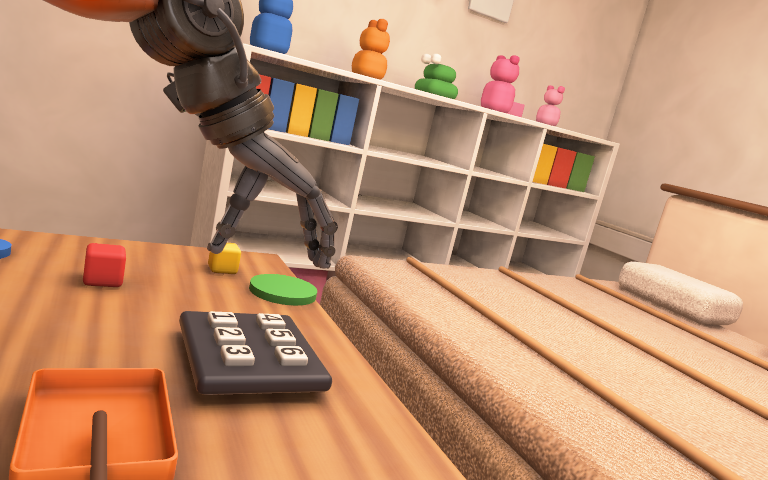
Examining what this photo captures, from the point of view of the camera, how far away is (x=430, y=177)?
3160 millimetres

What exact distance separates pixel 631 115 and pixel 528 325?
281.9cm

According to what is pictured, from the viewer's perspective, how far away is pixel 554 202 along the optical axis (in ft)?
11.77

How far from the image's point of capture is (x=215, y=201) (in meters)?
2.37

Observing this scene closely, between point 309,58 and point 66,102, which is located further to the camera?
point 309,58

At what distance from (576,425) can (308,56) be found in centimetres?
247.1

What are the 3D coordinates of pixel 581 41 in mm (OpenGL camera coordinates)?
(1332, 1339, -3765)

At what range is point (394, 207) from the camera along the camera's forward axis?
2954 mm

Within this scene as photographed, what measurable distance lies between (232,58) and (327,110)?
2.12 metres

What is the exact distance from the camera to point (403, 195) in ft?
10.71

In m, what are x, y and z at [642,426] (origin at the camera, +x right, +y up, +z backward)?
(0.552, -0.399, -1.193)

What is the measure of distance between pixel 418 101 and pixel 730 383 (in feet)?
6.87

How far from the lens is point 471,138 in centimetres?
284.9

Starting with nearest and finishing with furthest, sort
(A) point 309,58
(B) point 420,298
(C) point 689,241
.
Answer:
(B) point 420,298, (C) point 689,241, (A) point 309,58

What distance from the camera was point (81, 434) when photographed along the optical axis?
1.664ft

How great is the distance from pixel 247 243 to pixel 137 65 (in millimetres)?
1007

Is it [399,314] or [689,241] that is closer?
[399,314]

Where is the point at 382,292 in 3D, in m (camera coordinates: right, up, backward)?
(-0.005, -0.165, -1.751)

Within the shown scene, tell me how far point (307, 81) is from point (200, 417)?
2474 mm

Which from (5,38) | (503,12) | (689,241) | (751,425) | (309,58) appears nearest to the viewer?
(751,425)

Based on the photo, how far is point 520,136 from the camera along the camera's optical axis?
10.245 feet

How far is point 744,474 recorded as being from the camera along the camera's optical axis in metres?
1.09

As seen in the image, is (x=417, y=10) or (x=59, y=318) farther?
(x=417, y=10)
